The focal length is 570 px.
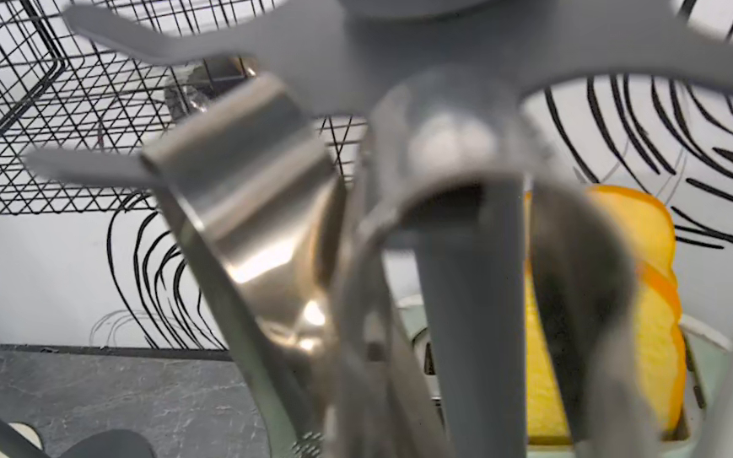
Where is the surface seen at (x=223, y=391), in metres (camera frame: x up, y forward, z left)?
(-0.158, 0.564, 0.150)

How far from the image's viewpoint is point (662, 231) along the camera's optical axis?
0.276 meters

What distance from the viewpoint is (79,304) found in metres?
0.651

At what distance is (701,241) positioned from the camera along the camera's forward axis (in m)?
0.427

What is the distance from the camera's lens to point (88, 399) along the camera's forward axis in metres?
0.600

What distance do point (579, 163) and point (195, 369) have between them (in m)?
0.423

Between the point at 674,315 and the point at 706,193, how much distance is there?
0.189 m

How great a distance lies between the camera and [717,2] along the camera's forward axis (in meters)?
0.340

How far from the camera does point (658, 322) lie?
0.831 ft

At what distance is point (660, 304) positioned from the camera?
0.251 metres

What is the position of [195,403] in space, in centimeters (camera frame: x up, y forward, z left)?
(-16.9, 56.0, 17.8)

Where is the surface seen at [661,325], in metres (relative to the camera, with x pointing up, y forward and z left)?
(-0.042, 0.254, -0.131)

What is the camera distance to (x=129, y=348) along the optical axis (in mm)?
664

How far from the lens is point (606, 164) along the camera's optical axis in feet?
1.351
